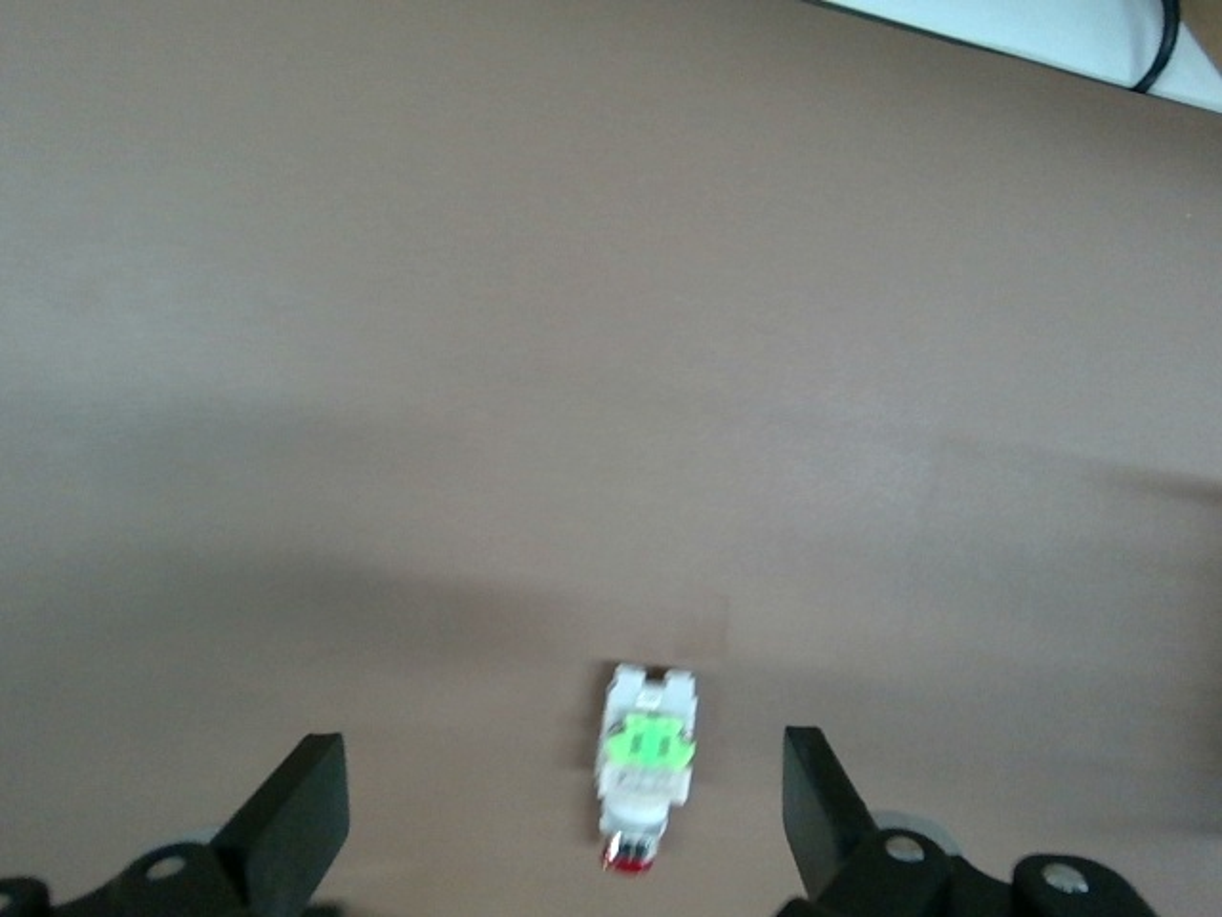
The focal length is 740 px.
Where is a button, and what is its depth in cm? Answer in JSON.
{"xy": [646, 765], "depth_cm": 30.7}
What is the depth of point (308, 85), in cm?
30.5
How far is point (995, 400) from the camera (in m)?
0.341
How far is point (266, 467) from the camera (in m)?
0.309
